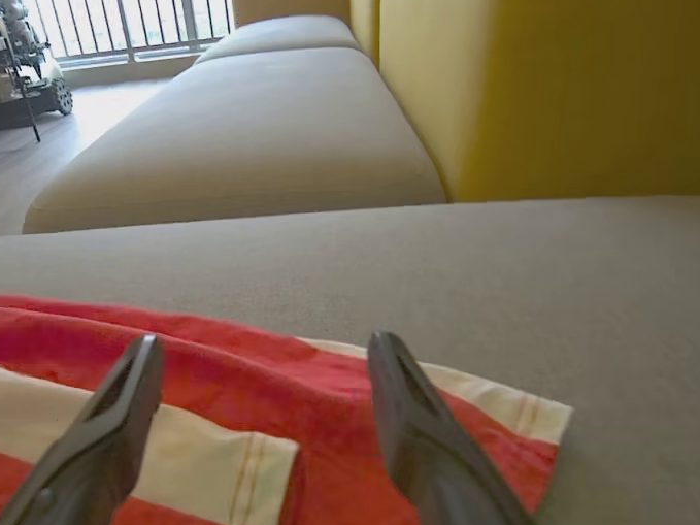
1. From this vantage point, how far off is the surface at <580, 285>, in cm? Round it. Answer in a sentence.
The range from the camera to the surface at <580, 285> is 33 centimetres.
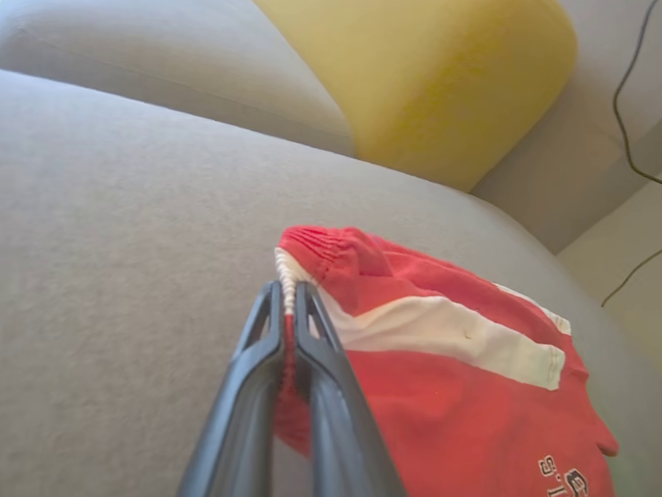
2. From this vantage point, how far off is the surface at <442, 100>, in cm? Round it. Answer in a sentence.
The range from the camera to the surface at <442, 100> is 69 centimetres.
